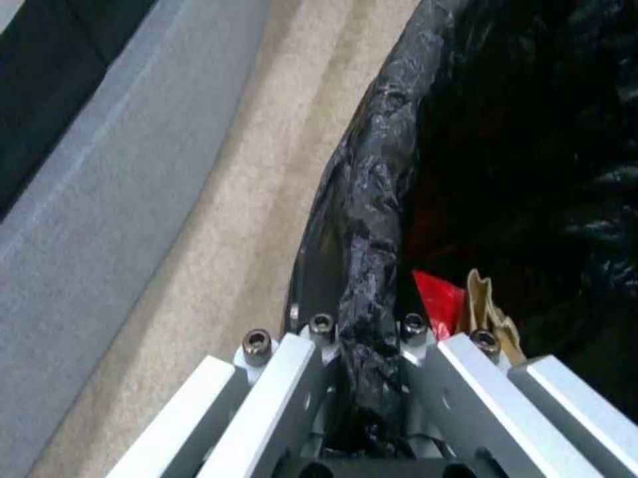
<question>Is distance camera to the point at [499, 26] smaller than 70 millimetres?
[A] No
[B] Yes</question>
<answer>A</answer>
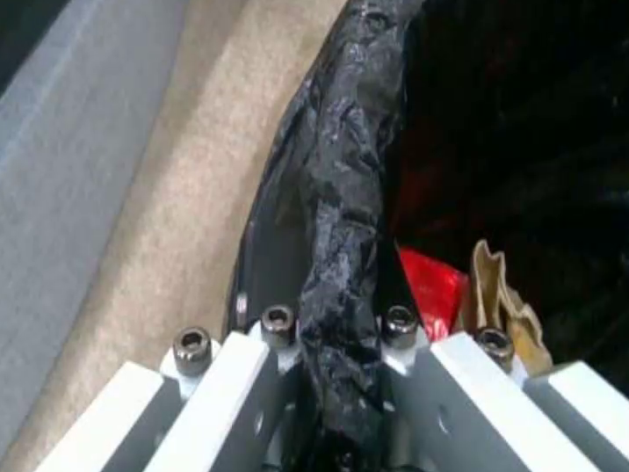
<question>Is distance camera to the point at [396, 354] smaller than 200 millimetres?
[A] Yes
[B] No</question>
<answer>A</answer>
